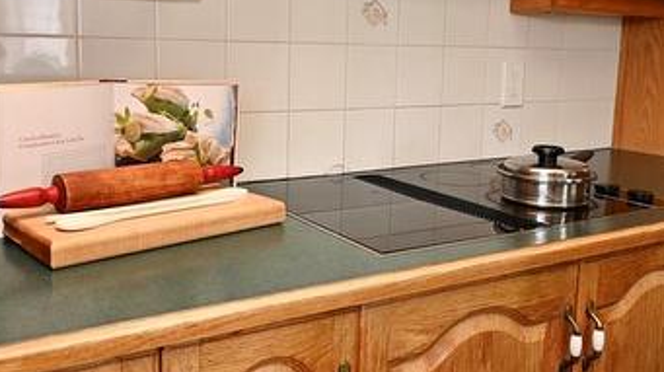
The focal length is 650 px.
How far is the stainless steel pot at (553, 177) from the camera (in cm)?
127.2
